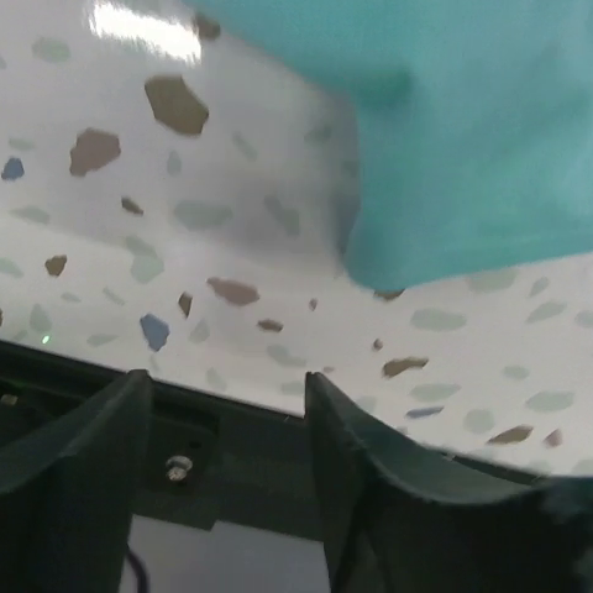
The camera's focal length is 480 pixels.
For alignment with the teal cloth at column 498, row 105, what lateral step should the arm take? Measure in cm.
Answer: right by 8.0
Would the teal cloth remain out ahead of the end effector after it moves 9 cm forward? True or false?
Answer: false
